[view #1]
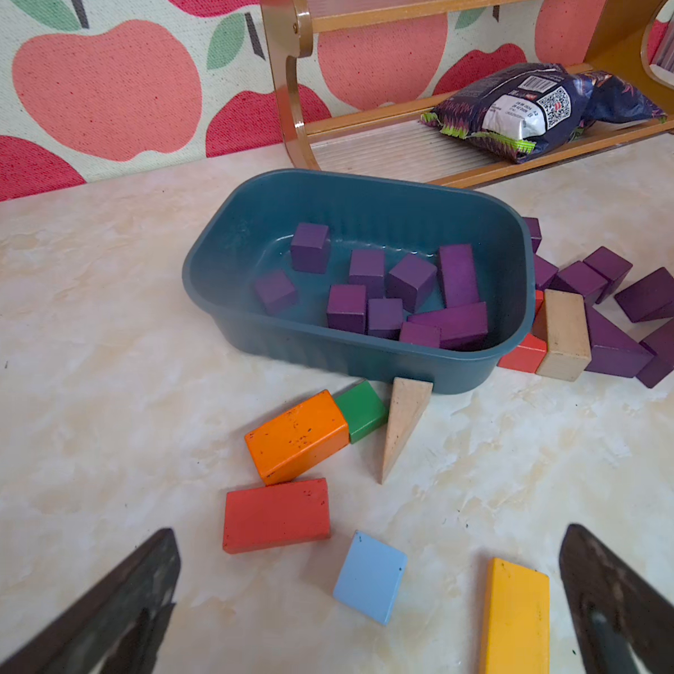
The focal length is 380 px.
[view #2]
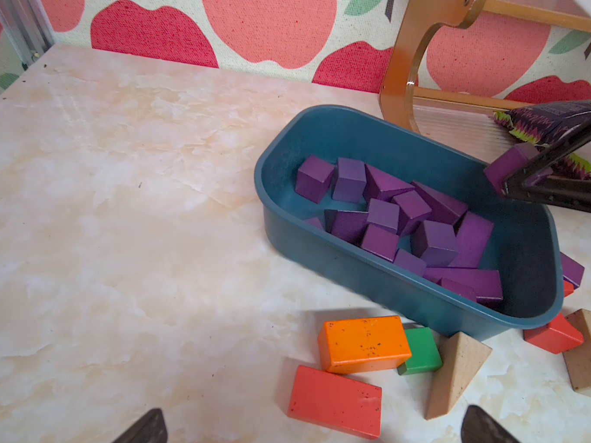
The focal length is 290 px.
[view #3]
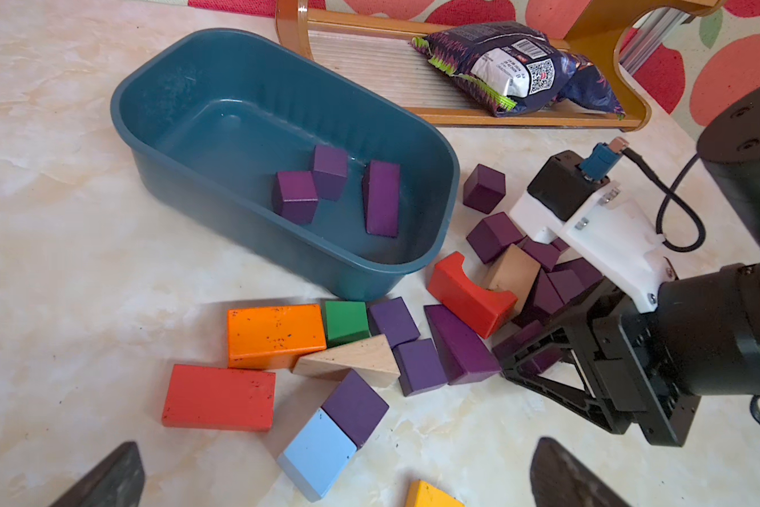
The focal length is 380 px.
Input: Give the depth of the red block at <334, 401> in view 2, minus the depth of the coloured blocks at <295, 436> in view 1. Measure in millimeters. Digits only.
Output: -39
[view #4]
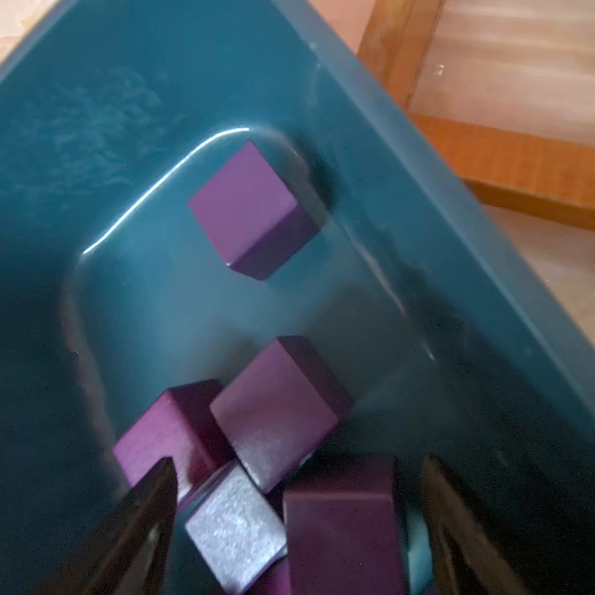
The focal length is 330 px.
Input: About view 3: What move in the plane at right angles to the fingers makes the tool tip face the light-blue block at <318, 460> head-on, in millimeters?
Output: left by 7, then down by 99
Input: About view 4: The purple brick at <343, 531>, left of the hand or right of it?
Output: right
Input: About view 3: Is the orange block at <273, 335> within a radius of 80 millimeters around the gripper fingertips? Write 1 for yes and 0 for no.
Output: 0
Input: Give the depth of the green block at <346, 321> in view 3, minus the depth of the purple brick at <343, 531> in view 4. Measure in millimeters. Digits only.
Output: 181
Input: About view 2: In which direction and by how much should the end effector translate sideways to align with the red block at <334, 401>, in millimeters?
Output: right by 16
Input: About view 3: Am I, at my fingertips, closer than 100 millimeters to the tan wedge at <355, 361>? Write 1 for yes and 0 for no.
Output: 0
